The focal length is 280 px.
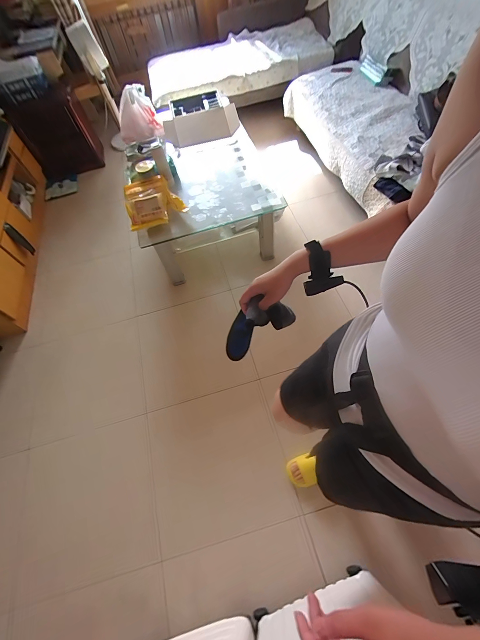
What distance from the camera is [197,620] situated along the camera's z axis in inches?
37.55

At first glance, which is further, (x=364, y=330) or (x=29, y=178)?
(x=29, y=178)

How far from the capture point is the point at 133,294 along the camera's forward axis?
1.734 m

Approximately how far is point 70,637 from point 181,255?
63.92 inches

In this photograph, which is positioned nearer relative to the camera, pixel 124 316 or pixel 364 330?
pixel 364 330

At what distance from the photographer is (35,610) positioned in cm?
103.3

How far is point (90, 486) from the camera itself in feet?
4.122

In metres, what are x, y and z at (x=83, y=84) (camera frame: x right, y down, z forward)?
(-1.148, -1.730, 2.041)

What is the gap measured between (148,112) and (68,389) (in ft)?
5.551

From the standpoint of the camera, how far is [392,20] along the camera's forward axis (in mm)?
1895

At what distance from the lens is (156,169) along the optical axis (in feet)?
4.809

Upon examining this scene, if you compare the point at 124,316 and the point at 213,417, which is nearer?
the point at 213,417

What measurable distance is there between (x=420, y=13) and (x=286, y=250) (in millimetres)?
1696

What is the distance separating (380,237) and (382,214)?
3.6 centimetres

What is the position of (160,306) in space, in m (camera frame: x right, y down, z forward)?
(-0.469, -0.082, 1.650)

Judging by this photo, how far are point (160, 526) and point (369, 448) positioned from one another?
1.161 m

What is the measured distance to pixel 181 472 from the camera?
1275mm

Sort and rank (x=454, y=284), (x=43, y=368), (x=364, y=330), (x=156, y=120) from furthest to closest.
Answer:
(x=156, y=120) → (x=43, y=368) → (x=364, y=330) → (x=454, y=284)

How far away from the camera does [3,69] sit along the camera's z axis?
1.629m

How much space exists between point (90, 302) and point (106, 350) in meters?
0.315

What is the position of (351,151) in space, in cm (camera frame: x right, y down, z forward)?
(66.4, -100.6, 166.4)

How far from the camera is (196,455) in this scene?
131.4cm

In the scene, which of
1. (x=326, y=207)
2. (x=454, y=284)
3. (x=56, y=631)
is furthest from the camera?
(x=326, y=207)
